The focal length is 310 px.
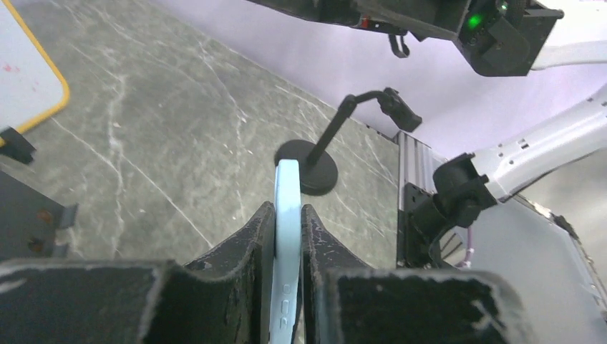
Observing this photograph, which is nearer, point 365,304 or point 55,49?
point 365,304

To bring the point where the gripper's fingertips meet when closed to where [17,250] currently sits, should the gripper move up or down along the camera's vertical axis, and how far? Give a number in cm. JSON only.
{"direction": "down", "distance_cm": 4.6}

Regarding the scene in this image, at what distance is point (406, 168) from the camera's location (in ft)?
2.173

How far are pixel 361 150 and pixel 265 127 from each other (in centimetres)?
20.8

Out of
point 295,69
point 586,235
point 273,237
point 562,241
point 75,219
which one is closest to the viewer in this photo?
point 273,237

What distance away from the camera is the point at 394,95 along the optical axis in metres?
0.437

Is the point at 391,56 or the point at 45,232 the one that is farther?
the point at 391,56

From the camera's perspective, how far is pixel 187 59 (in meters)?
0.579

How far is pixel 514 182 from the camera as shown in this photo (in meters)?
0.419

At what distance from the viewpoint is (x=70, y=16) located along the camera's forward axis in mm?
516

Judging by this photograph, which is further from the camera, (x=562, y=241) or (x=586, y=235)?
(x=586, y=235)

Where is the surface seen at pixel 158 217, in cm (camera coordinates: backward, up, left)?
(-35.9, -5.1, 16.8)

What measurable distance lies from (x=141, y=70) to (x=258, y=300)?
0.531 metres

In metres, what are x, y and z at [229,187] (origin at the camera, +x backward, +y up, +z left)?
(-0.431, -0.019, 0.102)

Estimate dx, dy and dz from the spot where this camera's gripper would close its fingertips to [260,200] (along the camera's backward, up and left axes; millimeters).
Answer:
(-292, -20, 54)

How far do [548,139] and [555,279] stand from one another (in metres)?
0.426

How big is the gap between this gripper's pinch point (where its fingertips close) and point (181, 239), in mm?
251

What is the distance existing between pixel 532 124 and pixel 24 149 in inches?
34.37

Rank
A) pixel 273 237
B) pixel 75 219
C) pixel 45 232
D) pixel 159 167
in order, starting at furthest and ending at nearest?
pixel 159 167, pixel 75 219, pixel 45 232, pixel 273 237

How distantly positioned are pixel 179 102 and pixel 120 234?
0.247 metres

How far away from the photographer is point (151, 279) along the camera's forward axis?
3.4 centimetres

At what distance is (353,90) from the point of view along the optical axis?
0.722 metres

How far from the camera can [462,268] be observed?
533 millimetres

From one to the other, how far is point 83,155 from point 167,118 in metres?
0.128

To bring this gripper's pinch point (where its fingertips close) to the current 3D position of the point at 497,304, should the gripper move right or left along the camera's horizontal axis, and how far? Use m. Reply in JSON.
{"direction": "right", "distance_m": 0.027}

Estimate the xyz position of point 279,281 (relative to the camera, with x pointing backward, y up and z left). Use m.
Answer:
(-0.129, -0.045, 0.010)

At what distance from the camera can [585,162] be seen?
2.862 feet
